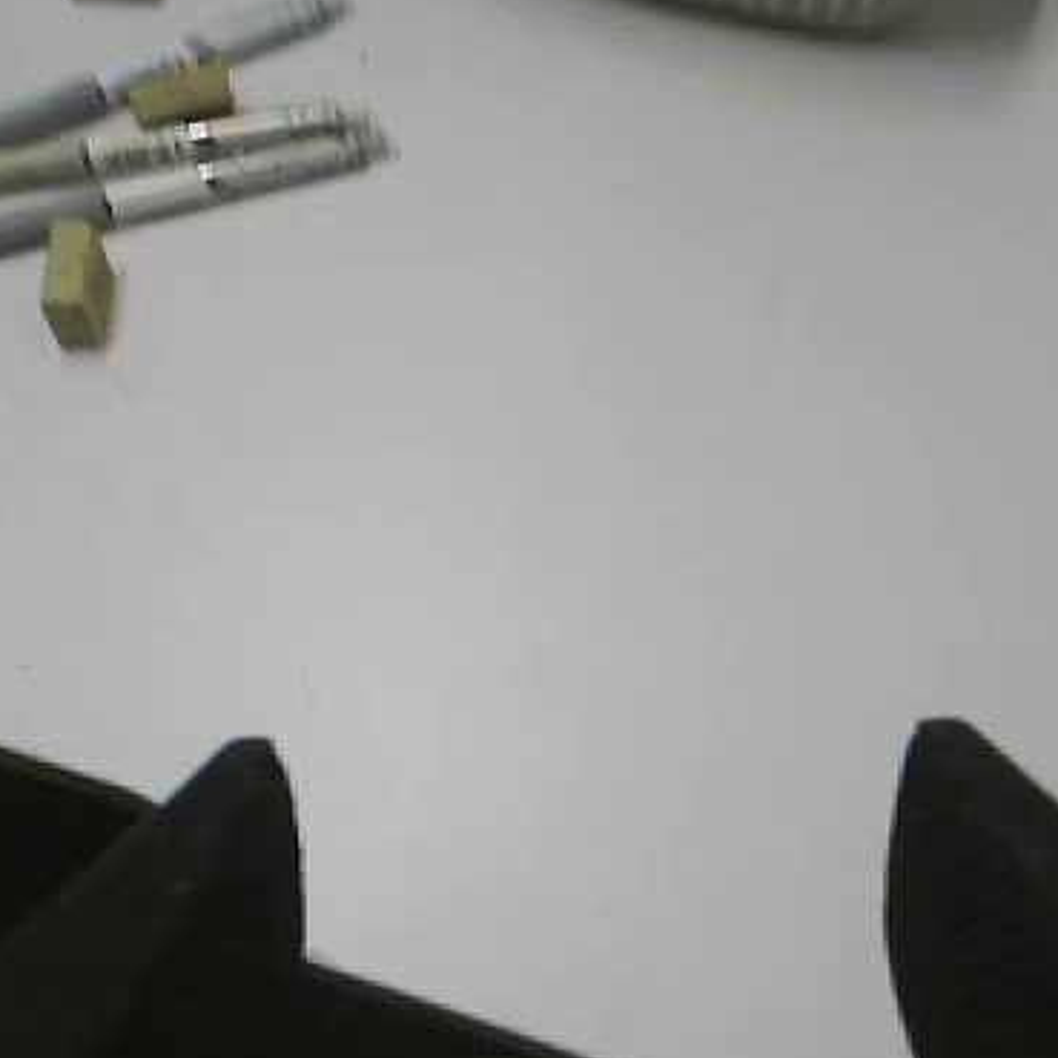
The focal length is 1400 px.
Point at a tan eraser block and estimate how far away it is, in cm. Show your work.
Location: (78, 279)
Edge pixels: (77, 219), (77, 348)
Size in the image = 348 - 219 = 129 px
Physical size ~ 4.0 cm
Depth = focal length * physical size / size in the image = 1400 * 4.0 / 129 = 43.4 cm
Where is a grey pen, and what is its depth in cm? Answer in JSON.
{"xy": [245, 35], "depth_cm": 48.9}
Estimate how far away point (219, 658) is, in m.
0.374
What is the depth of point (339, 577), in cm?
38.6
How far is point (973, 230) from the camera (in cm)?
45.2
